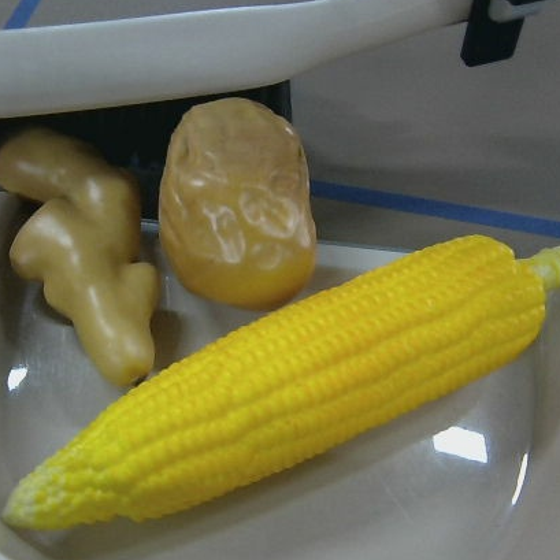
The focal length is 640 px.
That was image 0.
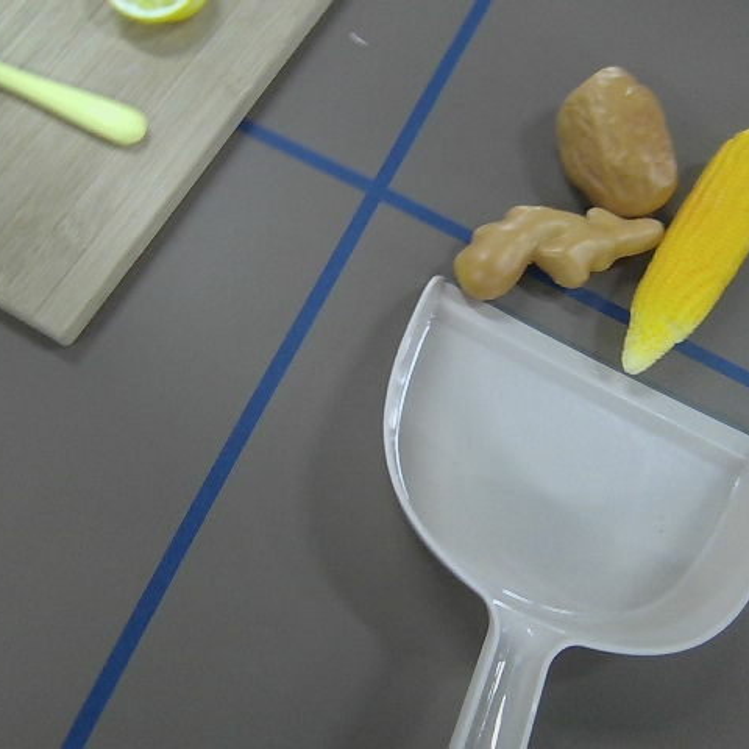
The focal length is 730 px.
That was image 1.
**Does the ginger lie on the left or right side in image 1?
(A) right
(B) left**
(A) right

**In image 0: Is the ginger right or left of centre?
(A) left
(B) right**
(A) left

